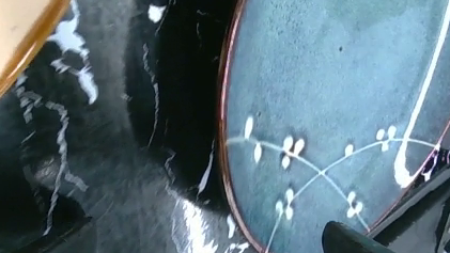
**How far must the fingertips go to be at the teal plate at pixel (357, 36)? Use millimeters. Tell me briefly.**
About 122 mm from the teal plate at pixel (357, 36).

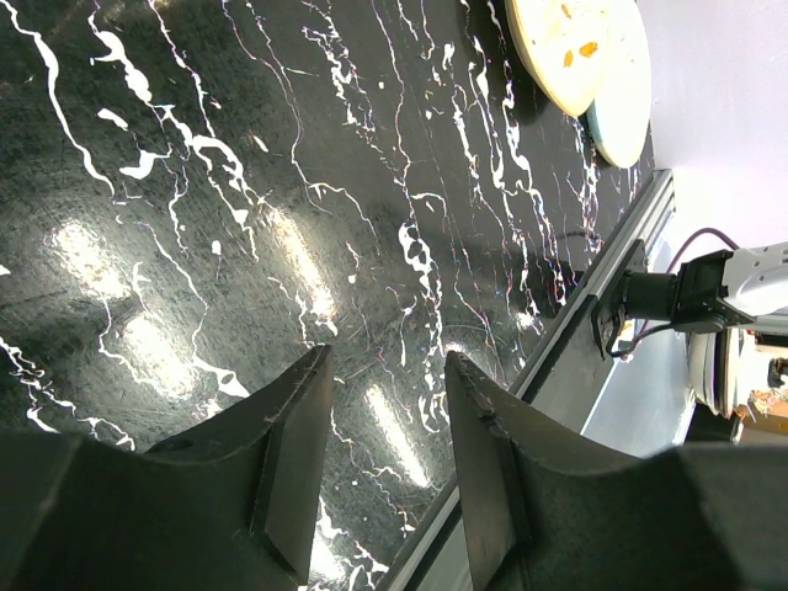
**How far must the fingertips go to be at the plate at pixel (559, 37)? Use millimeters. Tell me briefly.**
About 448 mm from the plate at pixel (559, 37).

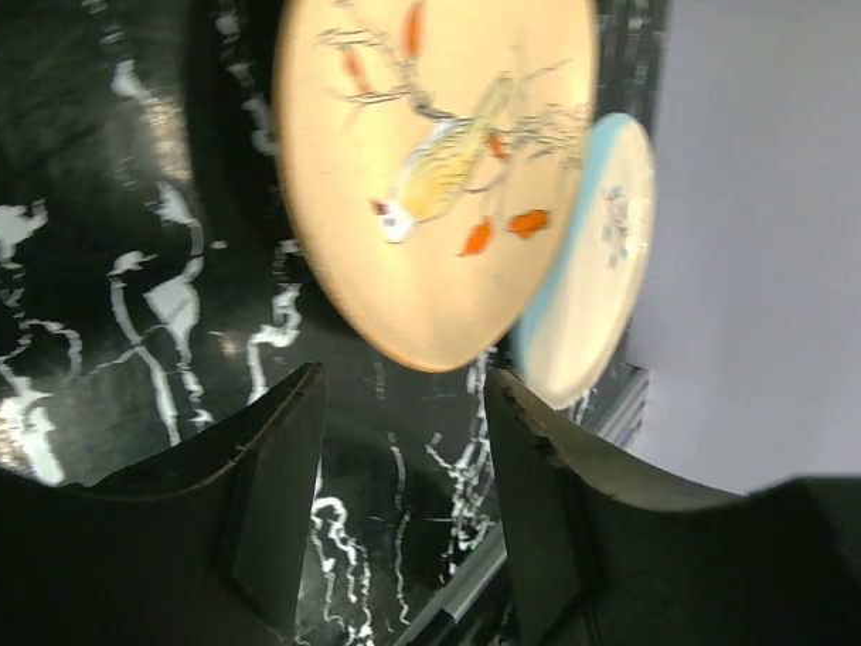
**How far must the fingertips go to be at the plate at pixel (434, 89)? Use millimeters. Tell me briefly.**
About 129 mm from the plate at pixel (434, 89).

